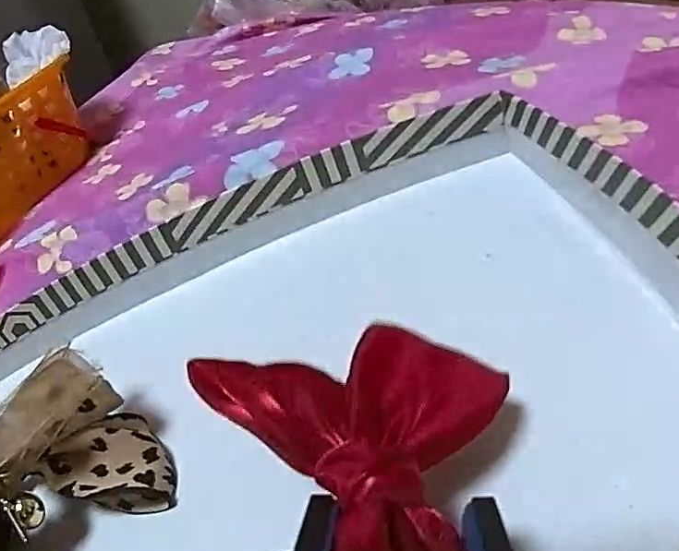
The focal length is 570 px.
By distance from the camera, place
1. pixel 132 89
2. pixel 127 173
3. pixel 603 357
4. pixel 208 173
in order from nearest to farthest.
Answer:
1. pixel 603 357
2. pixel 208 173
3. pixel 127 173
4. pixel 132 89

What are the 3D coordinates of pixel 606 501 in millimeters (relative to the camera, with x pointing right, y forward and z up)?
(74, 135, -61)

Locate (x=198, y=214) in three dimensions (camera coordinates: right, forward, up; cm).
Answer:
(-7.0, 27.3, 3.1)

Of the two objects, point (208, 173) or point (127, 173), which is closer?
point (208, 173)

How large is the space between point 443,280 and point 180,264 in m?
0.136

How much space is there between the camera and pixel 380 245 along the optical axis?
0.853ft

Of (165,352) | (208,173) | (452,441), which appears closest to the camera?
(452,441)

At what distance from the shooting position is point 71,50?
1.238m

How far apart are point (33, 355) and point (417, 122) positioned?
0.243 metres

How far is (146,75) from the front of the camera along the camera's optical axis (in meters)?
0.701

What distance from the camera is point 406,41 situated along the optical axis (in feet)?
1.696

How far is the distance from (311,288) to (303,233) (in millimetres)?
45

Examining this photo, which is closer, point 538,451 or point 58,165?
point 538,451

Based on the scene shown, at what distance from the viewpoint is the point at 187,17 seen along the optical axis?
1.449 metres

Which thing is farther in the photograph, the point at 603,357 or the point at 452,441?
the point at 603,357

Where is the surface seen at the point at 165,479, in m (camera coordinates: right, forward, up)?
(-0.063, 0.186, -0.070)

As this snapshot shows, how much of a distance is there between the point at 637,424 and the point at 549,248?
0.092 meters

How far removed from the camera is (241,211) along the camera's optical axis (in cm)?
27.8

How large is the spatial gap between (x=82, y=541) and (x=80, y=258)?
23.8 centimetres

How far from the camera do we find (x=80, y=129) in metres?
0.558

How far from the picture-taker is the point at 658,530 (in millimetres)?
123

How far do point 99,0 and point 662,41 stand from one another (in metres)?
1.688

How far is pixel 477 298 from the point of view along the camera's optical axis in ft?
0.704
